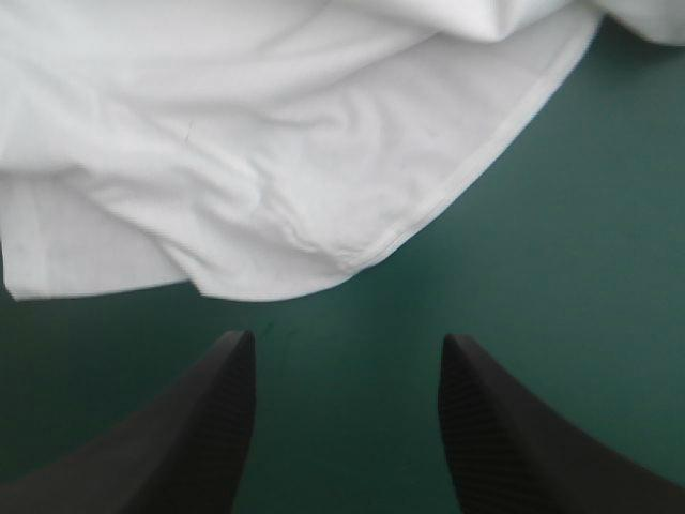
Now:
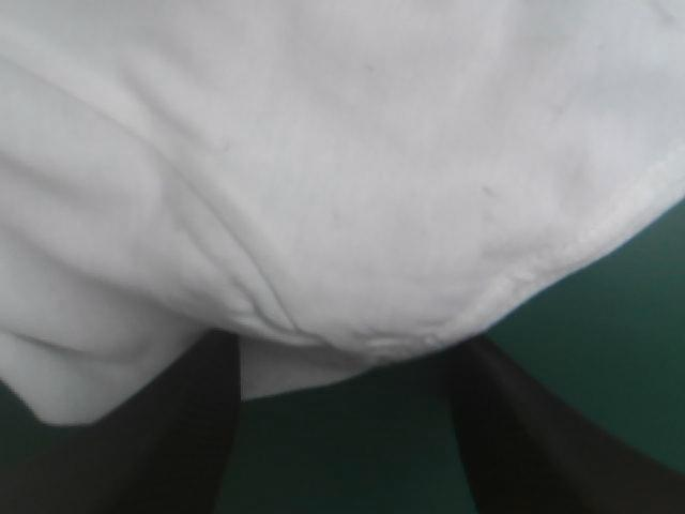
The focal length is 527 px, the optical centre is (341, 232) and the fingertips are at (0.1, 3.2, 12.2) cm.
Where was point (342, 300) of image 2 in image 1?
[327, 230]
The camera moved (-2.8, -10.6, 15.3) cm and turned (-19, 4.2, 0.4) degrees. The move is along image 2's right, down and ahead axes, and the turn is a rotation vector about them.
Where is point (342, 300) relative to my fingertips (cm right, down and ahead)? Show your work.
Match in image 1: (327, 230)
Lens distortion: small
With the camera's turn undone = (327, 230) rotated by (19, -4.2, -0.4) degrees = (285, 48)
Disparity in y = 48 - 300 = -252 px
Pixels from centre = 48 - 232 = -184 px
Depth = (focal length * move down - pixels from centre * move ahead) / disparity = (527 * (-10.6) - (-184) * 15.3) / (-252) = (-5586.2 - (-2815.2)) / (-252) = -2771 / (-252) = 11.0 cm
Right of the camera = (x - centre x) * depth / focal length = (342 - 341) * 11.0 / 527 = 0.0 cm
Down from the camera = (y - centre y) * depth / focal length = (300 - 232) * 11.0 / 527 = 1.4 cm
Offset = (right, down, depth) - fingertips = (0.0, 1.4, 11.0) - (0.1, 3.2, 12.2) = (-0.1, -1.8, -1.2) cm
Between the fingers? no
